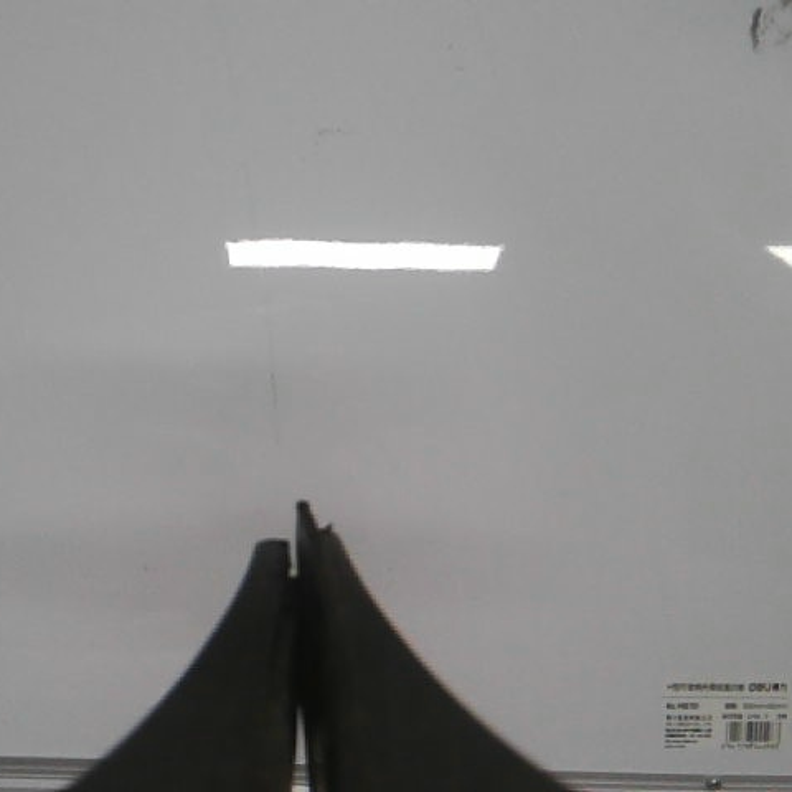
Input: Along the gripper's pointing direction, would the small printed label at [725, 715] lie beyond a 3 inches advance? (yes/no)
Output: Yes.
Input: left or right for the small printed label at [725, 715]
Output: right
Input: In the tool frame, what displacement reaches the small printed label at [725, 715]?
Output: Right by 6.7 inches, then down by 6.7 inches, then forward by 6.4 inches.
